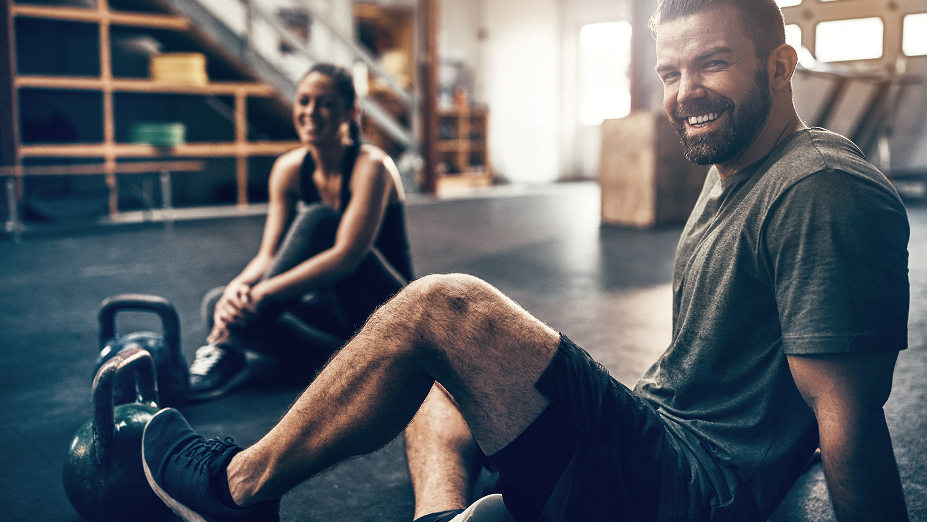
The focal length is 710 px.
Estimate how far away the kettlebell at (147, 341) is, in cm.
205.7
